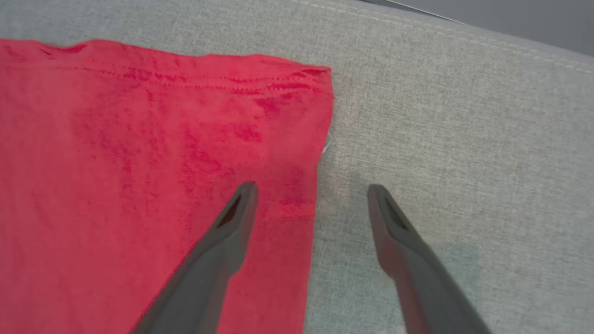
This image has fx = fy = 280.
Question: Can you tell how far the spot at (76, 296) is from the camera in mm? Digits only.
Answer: 132

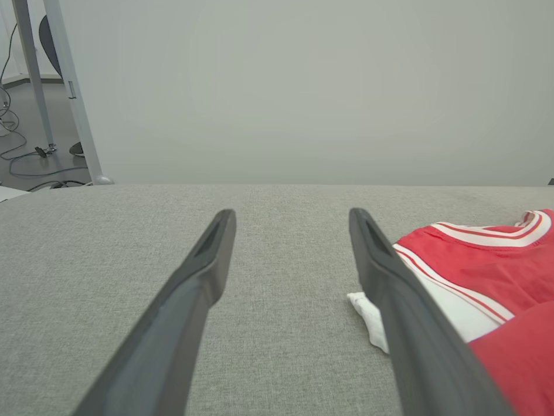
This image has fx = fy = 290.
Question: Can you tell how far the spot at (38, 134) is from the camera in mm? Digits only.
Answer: 1341

